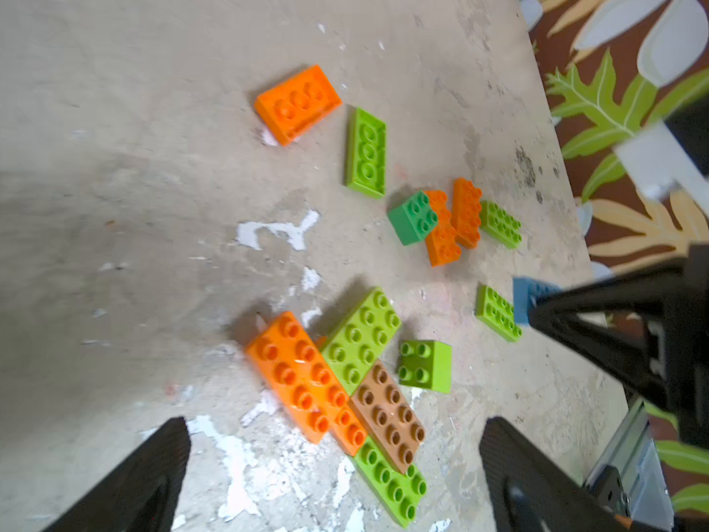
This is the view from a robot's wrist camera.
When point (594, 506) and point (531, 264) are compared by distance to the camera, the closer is point (594, 506).
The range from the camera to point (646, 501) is 0.518 m.
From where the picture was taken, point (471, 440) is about 0.295 m away.
